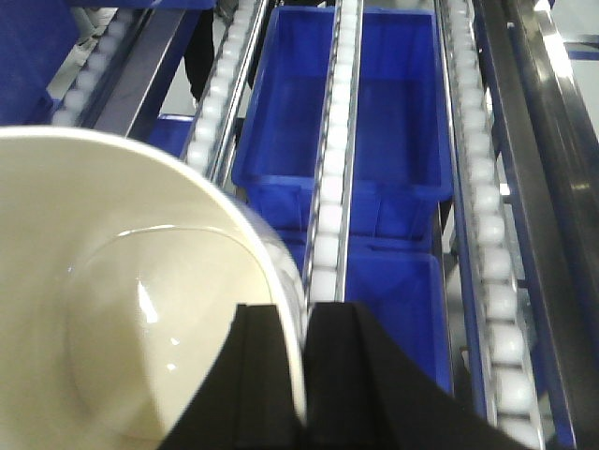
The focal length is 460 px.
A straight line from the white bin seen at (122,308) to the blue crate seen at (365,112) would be 871 millimetres long.
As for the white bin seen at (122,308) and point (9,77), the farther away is point (9,77).
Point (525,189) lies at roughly 458 millimetres from the camera.
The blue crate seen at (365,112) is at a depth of 989 millimetres.
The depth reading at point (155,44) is 564 millimetres.
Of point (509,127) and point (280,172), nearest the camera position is point (509,127).
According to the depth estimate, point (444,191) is 728 millimetres from the camera.
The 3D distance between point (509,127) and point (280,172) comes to 474 millimetres.
